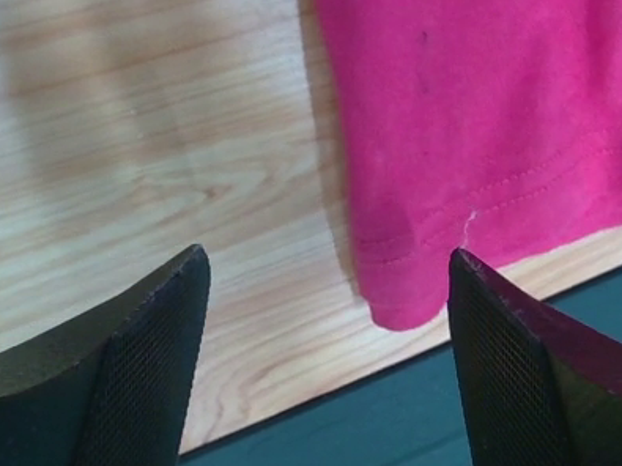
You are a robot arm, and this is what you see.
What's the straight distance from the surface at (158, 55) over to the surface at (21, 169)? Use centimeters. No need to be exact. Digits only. 4
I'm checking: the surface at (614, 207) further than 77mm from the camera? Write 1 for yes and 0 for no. 1
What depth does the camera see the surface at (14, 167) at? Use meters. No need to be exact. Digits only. 0.14
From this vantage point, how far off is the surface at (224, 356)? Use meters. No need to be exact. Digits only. 0.18
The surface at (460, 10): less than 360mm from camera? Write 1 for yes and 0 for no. 1
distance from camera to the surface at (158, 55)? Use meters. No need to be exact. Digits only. 0.14
